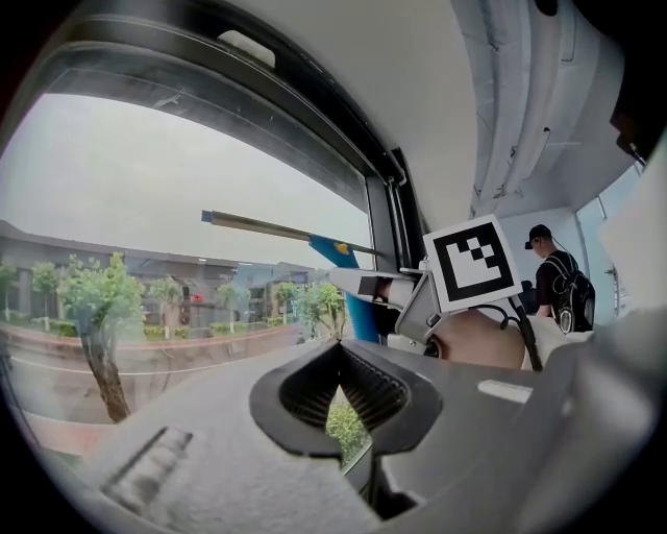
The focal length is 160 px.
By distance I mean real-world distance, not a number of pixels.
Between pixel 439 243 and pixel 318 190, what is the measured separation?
23.7cm

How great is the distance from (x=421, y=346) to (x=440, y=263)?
76 millimetres

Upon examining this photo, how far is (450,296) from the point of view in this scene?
3.84 inches

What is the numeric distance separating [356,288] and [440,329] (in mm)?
90

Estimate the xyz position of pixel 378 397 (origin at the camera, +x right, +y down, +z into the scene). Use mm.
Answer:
(23, 70, 66)

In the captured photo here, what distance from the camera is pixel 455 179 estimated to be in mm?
540

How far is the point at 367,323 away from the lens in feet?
0.584

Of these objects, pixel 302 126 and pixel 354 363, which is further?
pixel 302 126

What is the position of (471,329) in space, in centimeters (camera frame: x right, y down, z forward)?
(11.8, 5.7, 10.5)

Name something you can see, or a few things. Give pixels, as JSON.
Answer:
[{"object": "squeegee", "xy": [282, 231]}, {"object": "backpack", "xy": [558, 282]}]

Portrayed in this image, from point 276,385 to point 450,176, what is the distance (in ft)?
2.668

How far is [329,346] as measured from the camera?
93mm

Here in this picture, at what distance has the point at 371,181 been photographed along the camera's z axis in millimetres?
413

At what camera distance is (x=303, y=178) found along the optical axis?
0.253m

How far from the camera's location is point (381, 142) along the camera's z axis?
262 mm

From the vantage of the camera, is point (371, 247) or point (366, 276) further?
point (371, 247)

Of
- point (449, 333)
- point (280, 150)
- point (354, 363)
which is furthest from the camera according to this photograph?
point (280, 150)

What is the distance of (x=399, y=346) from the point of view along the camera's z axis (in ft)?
0.441
